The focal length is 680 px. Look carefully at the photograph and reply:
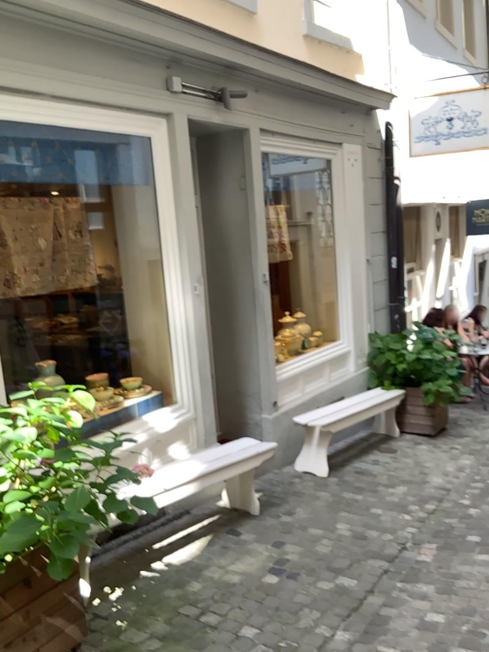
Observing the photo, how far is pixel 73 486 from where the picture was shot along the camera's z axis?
246 centimetres

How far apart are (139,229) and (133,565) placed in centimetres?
219

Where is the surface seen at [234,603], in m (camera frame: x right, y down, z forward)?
(-0.05, 1.34, 3.26)

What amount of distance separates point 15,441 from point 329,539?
7.60 ft

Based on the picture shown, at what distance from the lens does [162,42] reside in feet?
13.5

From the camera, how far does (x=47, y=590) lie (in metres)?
2.57

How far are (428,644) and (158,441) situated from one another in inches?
81.9

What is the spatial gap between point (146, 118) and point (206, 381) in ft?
5.84

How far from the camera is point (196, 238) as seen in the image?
15.7 ft

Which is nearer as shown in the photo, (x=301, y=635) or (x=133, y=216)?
(x=301, y=635)

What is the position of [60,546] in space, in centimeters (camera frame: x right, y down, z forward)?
(-59, 71, 218)

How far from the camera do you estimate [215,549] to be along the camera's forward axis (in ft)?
12.8

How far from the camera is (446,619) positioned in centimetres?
307

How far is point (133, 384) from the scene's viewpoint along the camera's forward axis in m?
4.78

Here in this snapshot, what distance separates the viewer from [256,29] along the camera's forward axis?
4.94 metres

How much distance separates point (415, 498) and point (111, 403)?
2247mm

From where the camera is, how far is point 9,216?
3.96 metres

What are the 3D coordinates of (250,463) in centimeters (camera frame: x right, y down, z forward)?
(4, 86, 422)

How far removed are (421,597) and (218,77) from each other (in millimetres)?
3580
